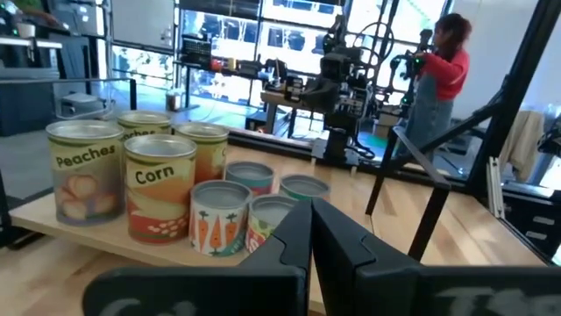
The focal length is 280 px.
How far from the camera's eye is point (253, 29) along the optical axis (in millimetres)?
3749

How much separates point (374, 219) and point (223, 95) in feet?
12.098

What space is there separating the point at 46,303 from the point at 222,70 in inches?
145.50

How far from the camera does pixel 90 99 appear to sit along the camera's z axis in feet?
10.769

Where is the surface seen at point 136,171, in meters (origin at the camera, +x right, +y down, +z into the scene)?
(-0.140, 0.010, 0.269)

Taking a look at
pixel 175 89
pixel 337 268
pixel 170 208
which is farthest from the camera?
pixel 175 89

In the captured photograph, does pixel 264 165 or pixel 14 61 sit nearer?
pixel 264 165

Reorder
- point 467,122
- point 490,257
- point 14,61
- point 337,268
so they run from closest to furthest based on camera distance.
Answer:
point 337,268, point 490,257, point 467,122, point 14,61

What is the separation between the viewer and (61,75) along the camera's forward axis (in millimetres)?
3297

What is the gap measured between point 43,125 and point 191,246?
3.513 metres

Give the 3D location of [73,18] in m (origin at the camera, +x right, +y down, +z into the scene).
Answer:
(-2.566, -1.733, 3.432)

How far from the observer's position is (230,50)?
383.9 cm

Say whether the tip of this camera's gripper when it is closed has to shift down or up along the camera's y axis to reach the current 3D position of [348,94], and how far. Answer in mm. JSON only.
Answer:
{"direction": "up", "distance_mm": 159}

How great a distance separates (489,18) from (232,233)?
400.8cm

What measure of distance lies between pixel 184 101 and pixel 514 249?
154.40 inches

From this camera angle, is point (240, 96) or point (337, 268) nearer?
point (337, 268)

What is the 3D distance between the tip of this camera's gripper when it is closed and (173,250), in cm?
23.4

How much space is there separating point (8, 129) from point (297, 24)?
3267mm

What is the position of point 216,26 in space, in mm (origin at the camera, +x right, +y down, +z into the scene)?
(-902, -1799, 3795)

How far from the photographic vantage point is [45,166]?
7.215 ft

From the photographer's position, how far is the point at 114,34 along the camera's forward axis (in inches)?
157.23

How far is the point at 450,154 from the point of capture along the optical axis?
370.4 centimetres

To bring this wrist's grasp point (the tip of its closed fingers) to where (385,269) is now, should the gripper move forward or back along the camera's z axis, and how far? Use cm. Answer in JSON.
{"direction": "back", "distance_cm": 5.4}

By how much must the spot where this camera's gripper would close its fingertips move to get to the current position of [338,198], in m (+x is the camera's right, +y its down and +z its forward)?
(0.103, 0.058, 0.467)

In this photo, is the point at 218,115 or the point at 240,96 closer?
the point at 218,115

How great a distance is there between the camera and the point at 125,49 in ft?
13.031

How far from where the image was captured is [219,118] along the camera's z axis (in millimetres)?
3479
